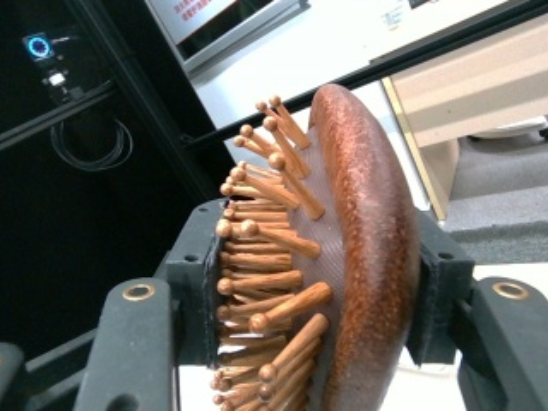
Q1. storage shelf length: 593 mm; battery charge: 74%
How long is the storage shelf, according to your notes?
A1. The storage shelf is 593 mm long.

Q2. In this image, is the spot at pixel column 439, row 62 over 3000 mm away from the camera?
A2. Nope.

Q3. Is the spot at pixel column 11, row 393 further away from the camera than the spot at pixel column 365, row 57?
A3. Nope.

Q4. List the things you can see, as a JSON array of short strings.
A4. ["wooden-bristled hairbrush", "dark gripper jaws", "coiled dark cable", "glowing blue ring light", "pale wooden furniture panels", "white sign with red writing"]

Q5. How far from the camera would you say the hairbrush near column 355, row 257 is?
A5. 70 mm.

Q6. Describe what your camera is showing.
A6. A brown hairbrush with wooden pins is held between two dark gripper jaws, with pale furniture and a dark area holding a coiled cable behind it.

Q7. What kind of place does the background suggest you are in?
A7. It looks like an indoor room or workspace with pale furniture panels and a grey floor.

